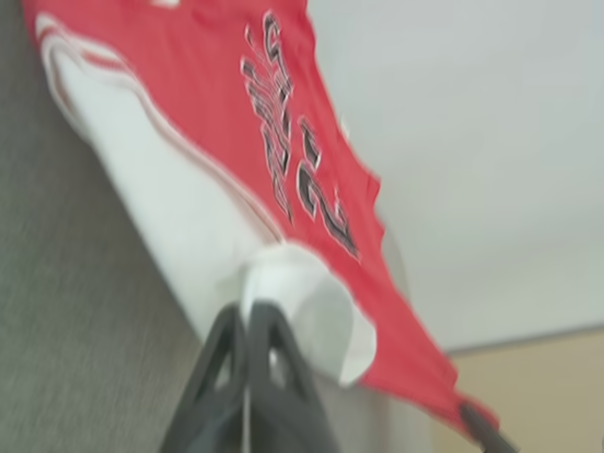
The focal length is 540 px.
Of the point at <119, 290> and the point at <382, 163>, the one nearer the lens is the point at <119, 290>.
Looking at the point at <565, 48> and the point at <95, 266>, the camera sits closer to the point at <95, 266>.
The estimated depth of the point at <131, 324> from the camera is 21.8 cm.
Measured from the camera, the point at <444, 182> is 92.1 cm away.
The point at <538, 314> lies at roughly 130.0 cm from the camera.
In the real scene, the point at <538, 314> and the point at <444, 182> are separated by 57.3 cm, point to point.
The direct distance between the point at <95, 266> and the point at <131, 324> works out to 3.0 cm.
